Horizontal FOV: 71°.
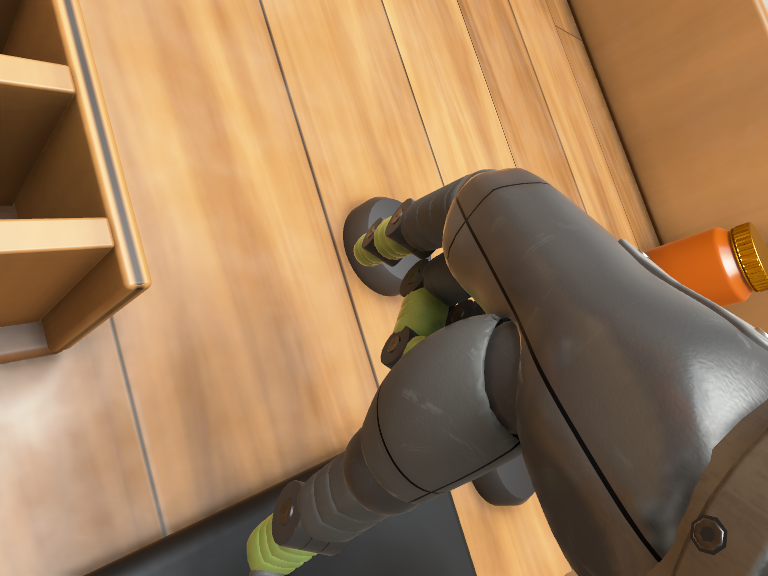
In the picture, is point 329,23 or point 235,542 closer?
point 235,542

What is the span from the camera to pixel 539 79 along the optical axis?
671 mm

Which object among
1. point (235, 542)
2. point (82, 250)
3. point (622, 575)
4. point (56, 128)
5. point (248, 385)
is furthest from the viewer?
point (248, 385)

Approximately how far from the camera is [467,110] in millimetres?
512

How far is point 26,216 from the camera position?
0.198m

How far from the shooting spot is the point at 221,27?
323mm

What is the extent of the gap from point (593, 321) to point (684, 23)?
0.860m

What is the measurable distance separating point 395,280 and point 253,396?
0.385 feet

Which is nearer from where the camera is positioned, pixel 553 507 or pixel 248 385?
pixel 553 507

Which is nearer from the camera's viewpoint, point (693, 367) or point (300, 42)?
point (693, 367)

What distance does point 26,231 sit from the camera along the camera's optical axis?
13.3 cm

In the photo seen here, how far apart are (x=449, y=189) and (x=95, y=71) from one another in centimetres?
11.1

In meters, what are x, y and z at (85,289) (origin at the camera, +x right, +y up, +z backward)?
(-0.093, 0.000, -0.167)

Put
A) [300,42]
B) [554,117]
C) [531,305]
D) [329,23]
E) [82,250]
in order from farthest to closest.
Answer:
1. [554,117]
2. [329,23]
3. [300,42]
4. [82,250]
5. [531,305]

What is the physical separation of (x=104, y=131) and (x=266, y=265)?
5.61 inches

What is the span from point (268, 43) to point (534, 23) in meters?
0.507

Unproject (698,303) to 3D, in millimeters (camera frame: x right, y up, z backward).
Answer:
(51, -2, -86)

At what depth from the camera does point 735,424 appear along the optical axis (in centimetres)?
6.8

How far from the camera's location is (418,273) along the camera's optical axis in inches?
7.37

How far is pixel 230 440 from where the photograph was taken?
249mm

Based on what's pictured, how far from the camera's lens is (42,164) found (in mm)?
180

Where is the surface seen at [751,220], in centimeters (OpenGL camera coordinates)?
(50.0, 9.2, -72.7)
